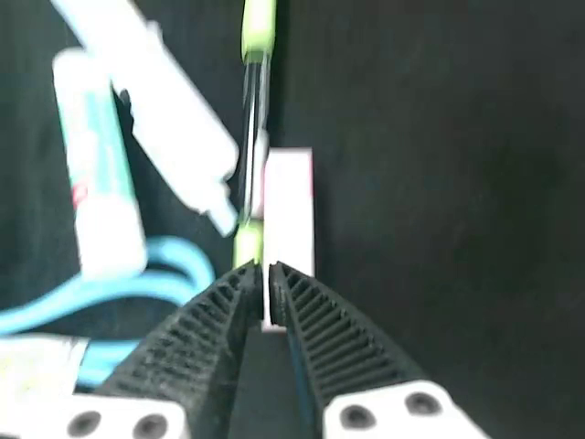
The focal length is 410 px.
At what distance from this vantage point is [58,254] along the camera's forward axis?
156mm

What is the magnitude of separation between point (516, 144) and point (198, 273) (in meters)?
0.14

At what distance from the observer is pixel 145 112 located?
0.536 feet

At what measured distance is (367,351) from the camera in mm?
91

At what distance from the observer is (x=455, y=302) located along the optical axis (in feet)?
0.52

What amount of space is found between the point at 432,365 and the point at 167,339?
0.10 m

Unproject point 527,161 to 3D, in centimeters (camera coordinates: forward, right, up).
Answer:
(17.2, 9.9, 2.2)

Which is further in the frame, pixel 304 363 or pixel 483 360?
pixel 483 360

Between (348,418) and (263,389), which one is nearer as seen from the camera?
(348,418)

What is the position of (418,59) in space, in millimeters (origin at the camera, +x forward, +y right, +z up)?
(183, 58, 68)

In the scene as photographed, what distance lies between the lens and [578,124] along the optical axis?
6.94 inches

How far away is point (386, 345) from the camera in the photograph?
9.1 cm

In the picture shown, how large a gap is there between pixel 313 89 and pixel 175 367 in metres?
0.13

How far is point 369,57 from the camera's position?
183 millimetres

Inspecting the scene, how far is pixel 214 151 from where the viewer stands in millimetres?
160

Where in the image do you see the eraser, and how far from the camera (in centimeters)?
(291, 210), 14.9 centimeters

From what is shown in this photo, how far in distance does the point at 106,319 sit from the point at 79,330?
10mm

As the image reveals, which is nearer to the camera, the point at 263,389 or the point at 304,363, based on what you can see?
the point at 304,363
